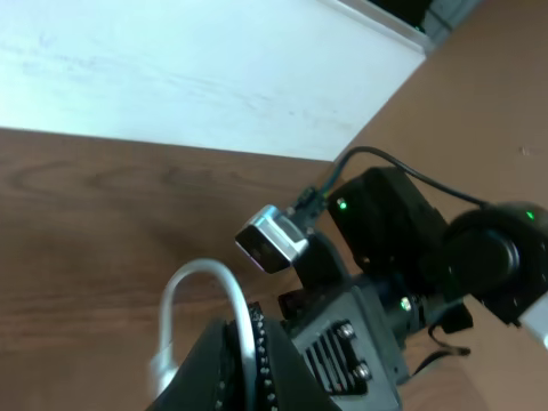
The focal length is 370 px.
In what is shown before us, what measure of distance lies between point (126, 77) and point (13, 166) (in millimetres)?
214

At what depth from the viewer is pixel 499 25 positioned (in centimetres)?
75.2

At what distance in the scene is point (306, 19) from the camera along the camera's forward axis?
63.8 centimetres

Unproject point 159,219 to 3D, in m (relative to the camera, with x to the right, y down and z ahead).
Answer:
(-0.192, 0.024, 0.607)

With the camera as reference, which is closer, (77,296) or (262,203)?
(77,296)

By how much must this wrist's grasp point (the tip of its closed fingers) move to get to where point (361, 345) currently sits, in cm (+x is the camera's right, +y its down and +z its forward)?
(5.3, 3.8, 10.0)

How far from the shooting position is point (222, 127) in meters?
0.76

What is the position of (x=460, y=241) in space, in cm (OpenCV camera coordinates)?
(11.8, 2.3, 24.5)

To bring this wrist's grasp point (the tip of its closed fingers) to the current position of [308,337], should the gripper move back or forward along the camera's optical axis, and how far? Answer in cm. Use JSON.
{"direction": "forward", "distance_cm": 9.7}

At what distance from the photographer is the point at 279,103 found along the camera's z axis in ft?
2.56

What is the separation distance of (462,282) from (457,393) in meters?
0.67

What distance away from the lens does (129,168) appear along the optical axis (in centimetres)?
63.6

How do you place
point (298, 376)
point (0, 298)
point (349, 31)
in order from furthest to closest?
point (349, 31) → point (0, 298) → point (298, 376)

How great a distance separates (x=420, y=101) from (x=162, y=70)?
23.26 inches

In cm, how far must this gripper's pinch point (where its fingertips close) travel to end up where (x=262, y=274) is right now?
57.8

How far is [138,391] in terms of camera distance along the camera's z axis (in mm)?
432

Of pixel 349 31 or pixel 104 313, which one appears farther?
pixel 349 31

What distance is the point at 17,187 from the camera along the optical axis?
49.3cm

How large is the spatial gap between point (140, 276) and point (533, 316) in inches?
18.00

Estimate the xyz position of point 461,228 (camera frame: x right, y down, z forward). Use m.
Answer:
(0.123, 0.015, 0.254)

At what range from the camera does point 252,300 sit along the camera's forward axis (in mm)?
618

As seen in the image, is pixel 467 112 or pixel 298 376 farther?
pixel 467 112

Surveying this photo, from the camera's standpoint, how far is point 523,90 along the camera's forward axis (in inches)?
28.57

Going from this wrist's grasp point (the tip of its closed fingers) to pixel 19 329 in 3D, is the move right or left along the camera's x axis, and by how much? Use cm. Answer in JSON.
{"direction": "left", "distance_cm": 28.0}

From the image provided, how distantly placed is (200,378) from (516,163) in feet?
2.73

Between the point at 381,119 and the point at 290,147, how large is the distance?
24.1cm

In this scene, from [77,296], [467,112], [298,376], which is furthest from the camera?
[467,112]
